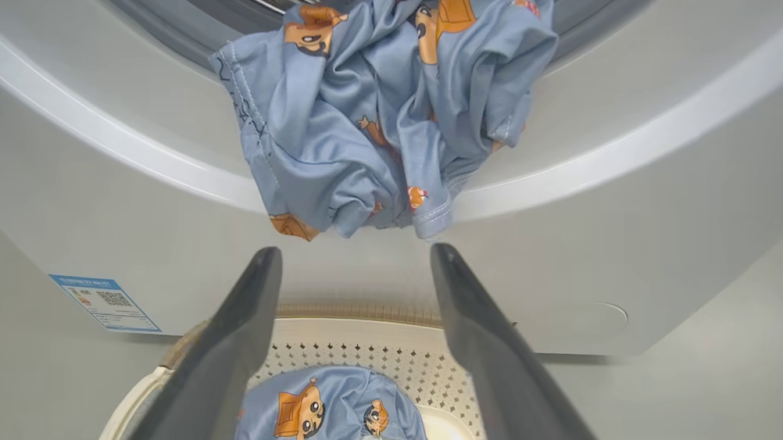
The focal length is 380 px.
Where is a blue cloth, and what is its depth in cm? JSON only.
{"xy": [379, 91], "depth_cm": 19.6}
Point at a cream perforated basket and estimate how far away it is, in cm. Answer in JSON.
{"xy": [386, 341], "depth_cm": 31.7}
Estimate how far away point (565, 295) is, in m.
0.311
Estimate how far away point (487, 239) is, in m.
0.269
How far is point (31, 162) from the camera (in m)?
0.234
